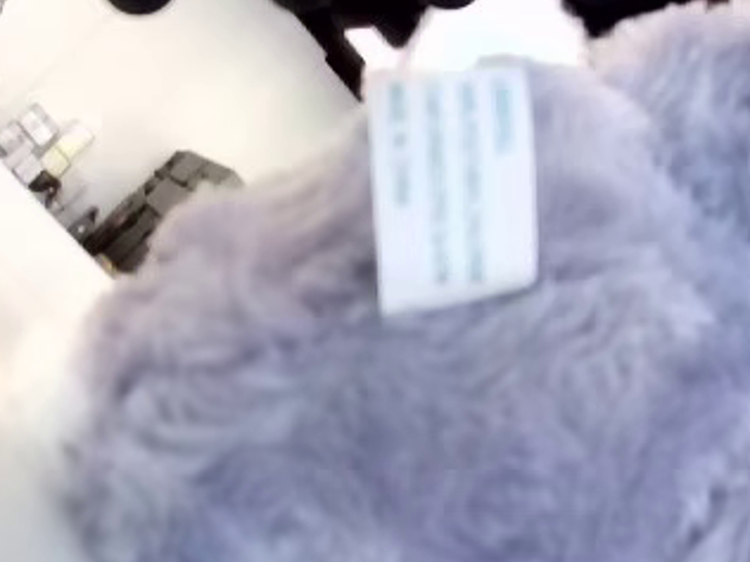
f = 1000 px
Prompt: What does the white sewn tag measure across? Use a full sentence.
Response: Side to side, the width of the white sewn tag is about 1.8 centimeters.

Prompt: Find the depth of the white sewn tag. Use a full sentence.
Response: Along the camera's viewing axis, the white sewn tag is 10.8 centimeters out.

Prompt: I'd like the real length of the white sewn tag, please. Use a full sentence.
Response: The estimate for the length of the white sewn tag is 2.5 centimeters.

